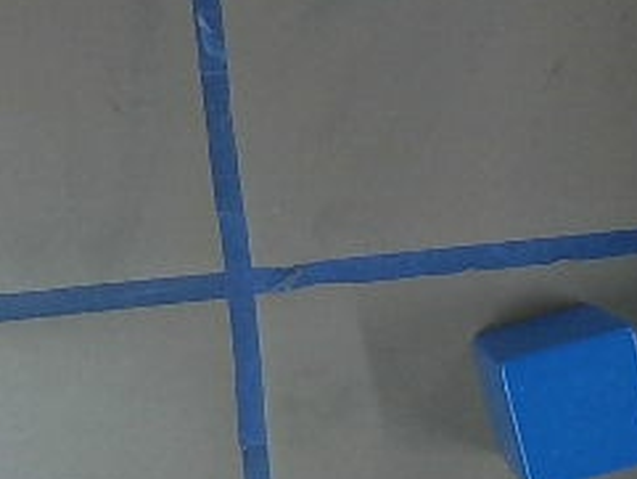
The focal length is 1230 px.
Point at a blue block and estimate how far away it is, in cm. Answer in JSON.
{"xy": [566, 392], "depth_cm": 41.8}
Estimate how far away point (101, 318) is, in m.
0.451
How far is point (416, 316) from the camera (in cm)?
46.1
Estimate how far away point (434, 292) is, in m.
0.460
